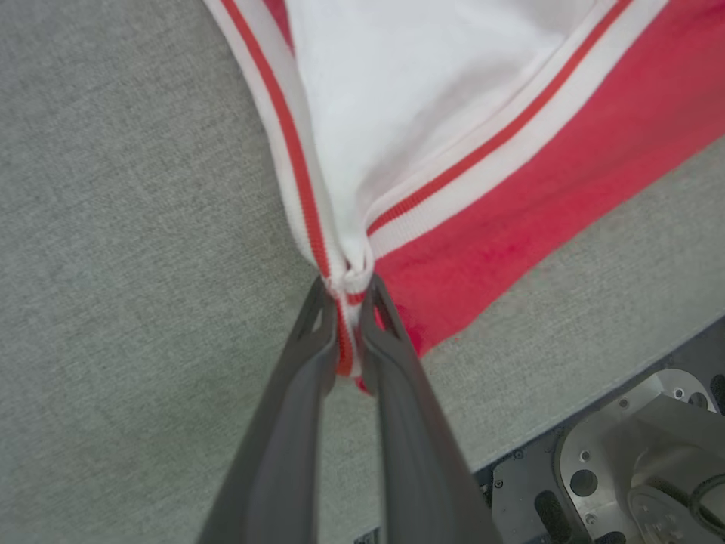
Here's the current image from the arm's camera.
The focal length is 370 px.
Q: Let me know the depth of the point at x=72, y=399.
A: 4.5 inches
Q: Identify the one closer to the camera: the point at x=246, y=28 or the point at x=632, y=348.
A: the point at x=246, y=28
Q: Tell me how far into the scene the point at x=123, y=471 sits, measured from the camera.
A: 4.8 inches
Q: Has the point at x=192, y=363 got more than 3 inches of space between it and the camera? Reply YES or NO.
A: YES
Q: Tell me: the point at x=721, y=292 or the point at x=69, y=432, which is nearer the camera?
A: the point at x=69, y=432
